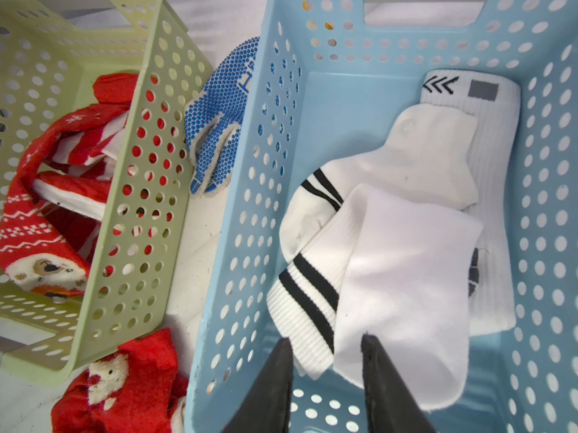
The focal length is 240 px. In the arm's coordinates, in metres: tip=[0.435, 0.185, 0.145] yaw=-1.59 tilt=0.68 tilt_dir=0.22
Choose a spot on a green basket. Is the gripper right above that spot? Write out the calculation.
Green basket: at (46, 60)
Spot straight below the gripper: (345, 313)
Error right in the picture ~ -0.343 m
Error up in the picture ~ 0.238 m
Picture right, in the arm's axes = (cos(yaw), sin(yaw)) = (cos(-1.59), sin(-1.59)) = (-0.019, -1.000)
Picture up, in the arm's axes = (-sin(yaw), cos(yaw)) = (1.000, -0.019)
Move = error right * picture right + error up * picture up = -0.343 * (-0.019, -1.000) + 0.238 * (1.000, -0.019) = (0.245, 0.338) m
Goal = tip + move = (0.435, 0.185) + (0.245, 0.338) = (0.680, 0.523) m
Length of the move = sqrt(0.245**2 + 0.338**2) = 0.417 m
Lined up (within 0.02 m)? 0.417 >= 0.02, so no
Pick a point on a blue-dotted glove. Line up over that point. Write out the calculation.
Blue-dotted glove: at (214, 112)
Spot straight below the gripper: (345, 313)
Error right in the picture ~ -0.136 m
Error up in the picture ~ 0.172 m
Picture right, in the arm's axes = (cos(yaw), sin(yaw)) = (cos(-1.59), sin(-1.59)) = (-0.019, -1.000)
Picture up, in the arm's axes = (-sin(yaw), cos(yaw)) = (1.000, -0.019)
Move = error right * picture right + error up * picture up = -0.136 * (-0.019, -1.000) + 0.172 * (1.000, -0.019) = (0.175, 0.133) m
Goal = tip + move = (0.435, 0.185) + (0.175, 0.133) = (0.610, 0.318) m
Length of the move = sqrt(0.175**2 + 0.133**2) = 0.220 m
Lined up to begin with (within 0.02 m)? 0.220 >= 0.02, so no
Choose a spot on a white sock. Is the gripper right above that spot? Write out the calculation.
White sock: at (417, 167)
Spot straight below the gripper: (345, 313)
Error right in the picture ~ 0.056 m
Error up in the picture ~ 0.103 m
Picture right, in the arm's axes = (cos(yaw), sin(yaw)) = (cos(-1.59), sin(-1.59)) = (-0.019, -1.000)
Picture up, in the arm's axes = (-sin(yaw), cos(yaw)) = (1.000, -0.019)
Move = error right * picture right + error up * picture up = 0.056 * (-0.019, -1.000) + 0.103 * (1.000, -0.019) = (0.102, -0.058) m
Goal = tip + move = (0.435, 0.185) + (0.102, -0.058) = (0.537, 0.127) m
Length of the move = sqrt(0.102**2 + (-0.058)**2) = 0.117 m
Lined up (within 0.02 m)? 0.117 >= 0.02, so no
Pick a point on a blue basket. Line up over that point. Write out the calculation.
Blue basket: at (335, 82)
Spot straight below the gripper: (345, 313)
Error right in the picture ~ -0.013 m
Error up in the picture ~ 0.195 m
Picture right, in the arm's axes = (cos(yaw), sin(yaw)) = (cos(-1.59), sin(-1.59)) = (-0.019, -1.000)
Picture up, in the arm's axes = (-sin(yaw), cos(yaw)) = (1.000, -0.019)
Move = error right * picture right + error up * picture up = -0.013 * (-0.019, -1.000) + 0.195 * (1.000, -0.019) = (0.195, 0.009) m
Goal = tip + move = (0.435, 0.185) + (0.195, 0.009) = (0.630, 0.194) m
Length of the move = sqrt(0.195**2 + 0.009**2) = 0.195 m
Lined up to begin with (within 0.02 m)? 0.195 >= 0.02, so no
